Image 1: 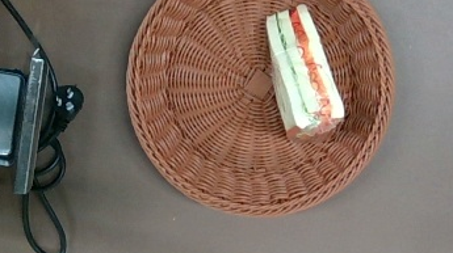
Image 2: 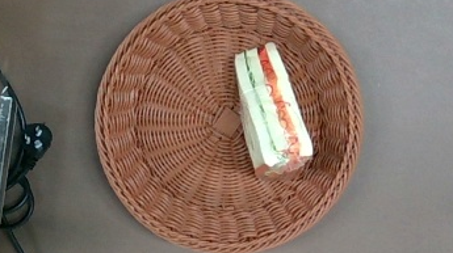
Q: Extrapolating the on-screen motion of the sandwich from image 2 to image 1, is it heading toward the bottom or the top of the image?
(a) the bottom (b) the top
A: (b) the top
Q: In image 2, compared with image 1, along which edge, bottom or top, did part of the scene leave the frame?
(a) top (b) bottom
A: (b) bottom
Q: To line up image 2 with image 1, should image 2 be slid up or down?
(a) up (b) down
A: (a) up
